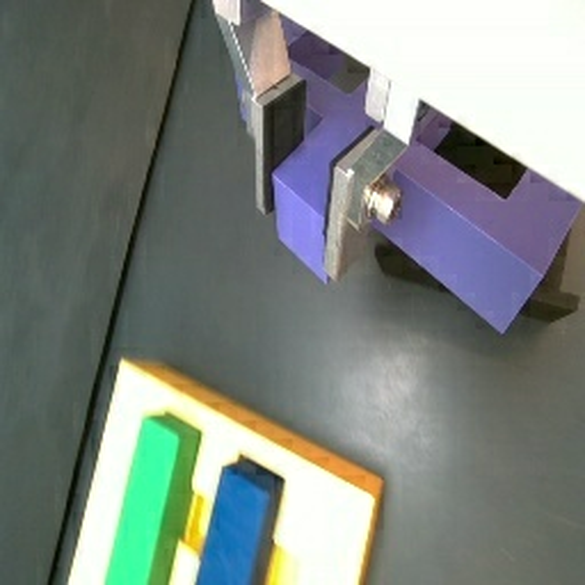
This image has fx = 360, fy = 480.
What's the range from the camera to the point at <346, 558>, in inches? I'd say 9.0 in.
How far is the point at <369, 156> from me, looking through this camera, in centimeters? Close to 11.6 cm.
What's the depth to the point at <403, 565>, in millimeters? It's about 265 mm away.
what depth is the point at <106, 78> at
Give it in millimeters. Its depth is about 378 mm.
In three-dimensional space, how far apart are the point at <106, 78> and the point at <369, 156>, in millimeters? Approximately 369 mm.
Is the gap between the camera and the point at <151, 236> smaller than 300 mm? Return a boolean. false
